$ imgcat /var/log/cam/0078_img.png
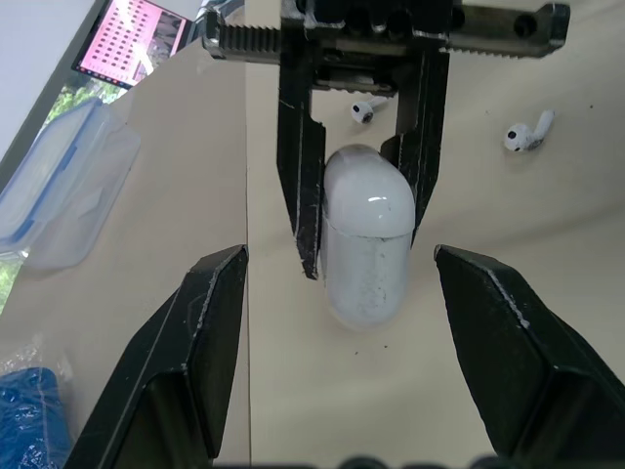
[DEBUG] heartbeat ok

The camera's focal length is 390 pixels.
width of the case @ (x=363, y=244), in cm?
Close to 2.5 cm.
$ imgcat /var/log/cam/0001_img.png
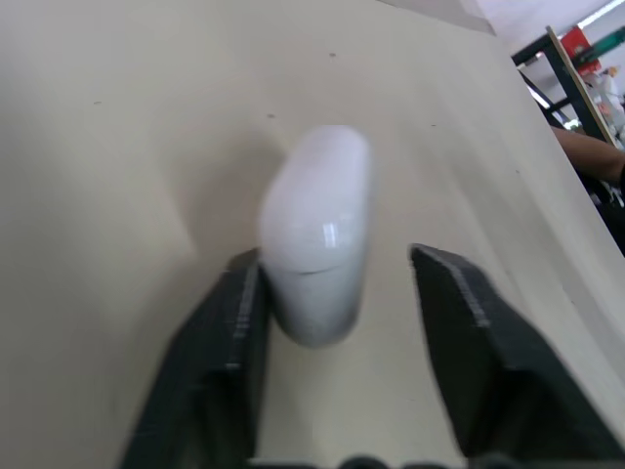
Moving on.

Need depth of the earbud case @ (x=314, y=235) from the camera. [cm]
Close to 7.7 cm.
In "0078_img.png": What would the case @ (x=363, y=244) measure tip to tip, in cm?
About 5.3 cm.
